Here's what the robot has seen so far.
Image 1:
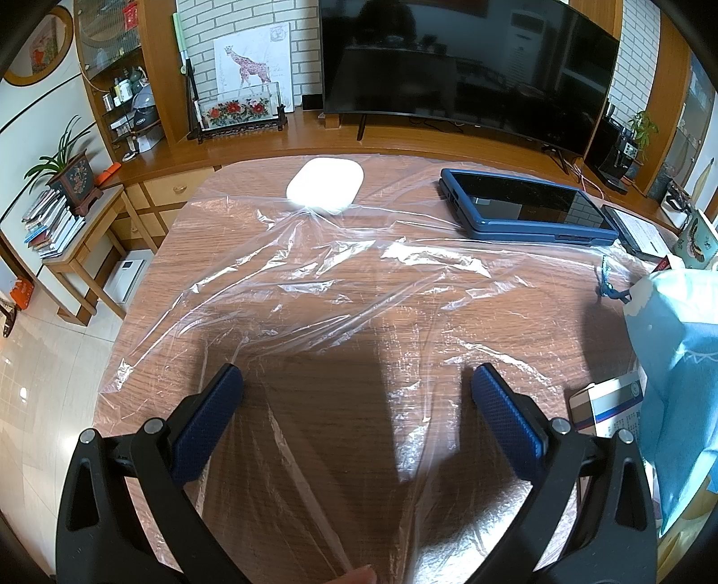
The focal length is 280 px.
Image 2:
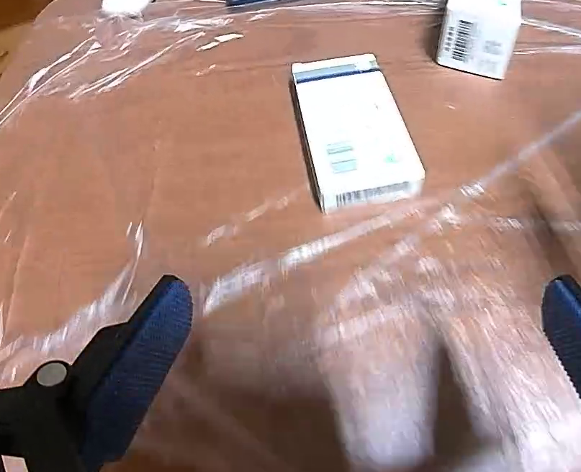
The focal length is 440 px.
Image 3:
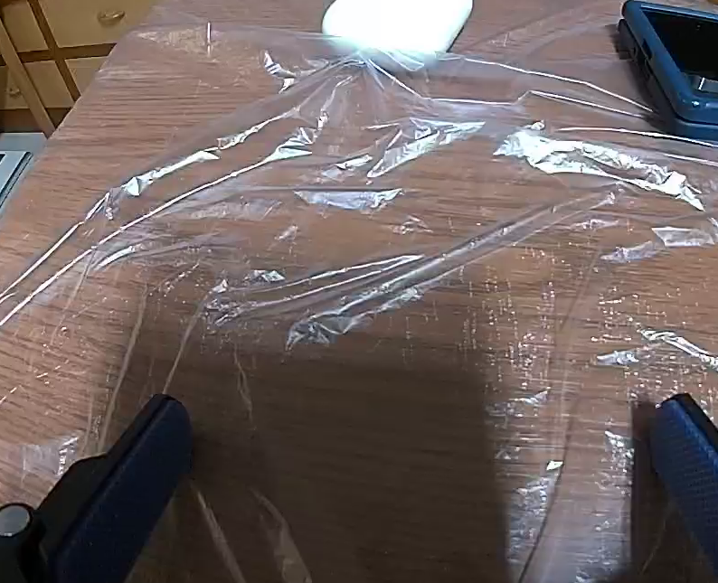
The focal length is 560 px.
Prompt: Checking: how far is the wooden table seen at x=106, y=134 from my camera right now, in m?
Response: 0.168

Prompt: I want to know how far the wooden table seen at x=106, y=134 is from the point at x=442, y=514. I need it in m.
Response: 0.154

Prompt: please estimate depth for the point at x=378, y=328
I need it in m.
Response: 0.125

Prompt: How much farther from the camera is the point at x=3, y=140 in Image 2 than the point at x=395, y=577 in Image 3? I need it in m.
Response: 0.163

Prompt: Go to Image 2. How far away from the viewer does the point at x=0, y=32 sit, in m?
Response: 1.030

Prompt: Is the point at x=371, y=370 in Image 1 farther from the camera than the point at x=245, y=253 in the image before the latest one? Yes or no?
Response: No.

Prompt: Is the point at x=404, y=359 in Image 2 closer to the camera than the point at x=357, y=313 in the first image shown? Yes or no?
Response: No.

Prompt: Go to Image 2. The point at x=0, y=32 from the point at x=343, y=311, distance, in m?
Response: 1.394

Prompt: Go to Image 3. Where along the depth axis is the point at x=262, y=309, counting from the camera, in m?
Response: 0.130

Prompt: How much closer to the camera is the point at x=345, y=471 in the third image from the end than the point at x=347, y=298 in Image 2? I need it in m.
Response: 0.099

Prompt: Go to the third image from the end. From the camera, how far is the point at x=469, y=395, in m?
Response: 0.106

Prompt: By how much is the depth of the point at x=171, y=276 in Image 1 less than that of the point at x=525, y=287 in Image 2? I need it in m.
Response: 0.039

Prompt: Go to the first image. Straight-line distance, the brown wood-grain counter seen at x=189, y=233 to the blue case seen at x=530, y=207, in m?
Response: 0.235

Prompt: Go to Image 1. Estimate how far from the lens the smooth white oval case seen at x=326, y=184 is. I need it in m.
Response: 0.166

